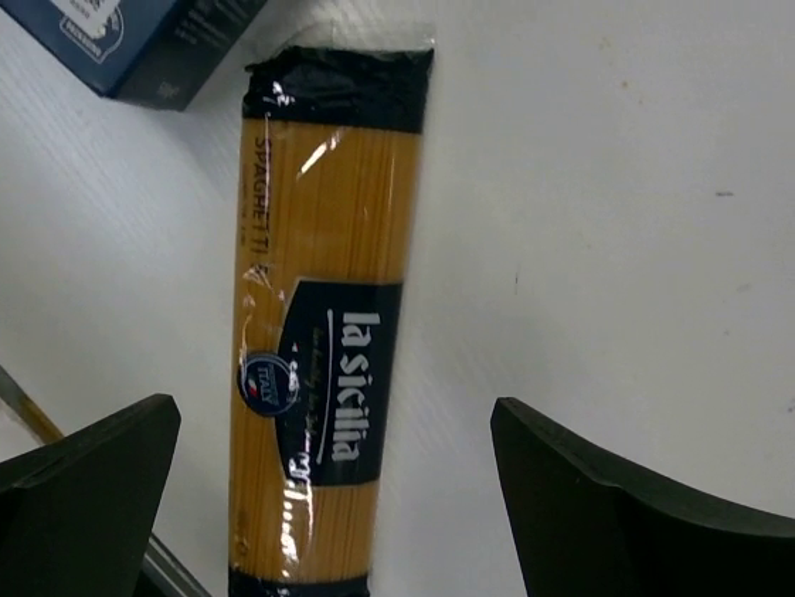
How far apart sideways are the gripper tips and the dark blue box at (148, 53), and in what direction, in cm?
=> 6.0 to the left
How far must I push the gripper forward so the fingertips line up with the dark blue box, in cm? Number only.
=> 9.9
